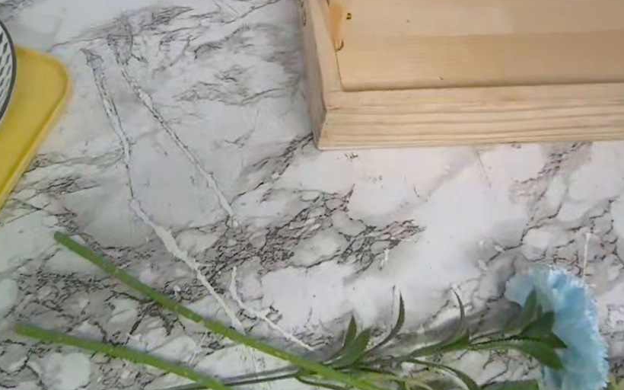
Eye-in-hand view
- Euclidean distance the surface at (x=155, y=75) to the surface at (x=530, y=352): 32.0 cm
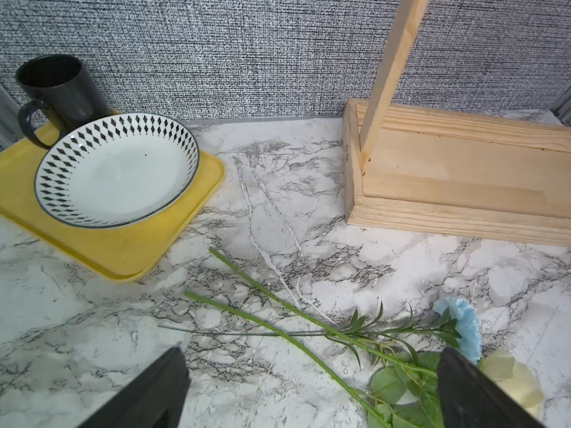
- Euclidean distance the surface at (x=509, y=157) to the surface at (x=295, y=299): 50.0 cm
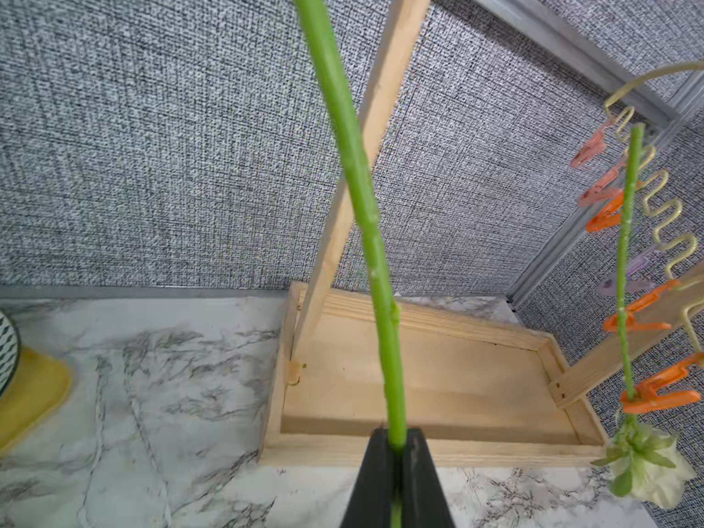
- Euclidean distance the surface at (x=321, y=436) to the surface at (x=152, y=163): 37.0 cm
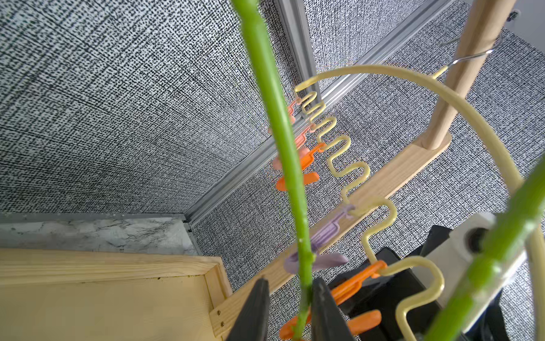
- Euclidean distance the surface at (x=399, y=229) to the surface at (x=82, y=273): 57.0 cm
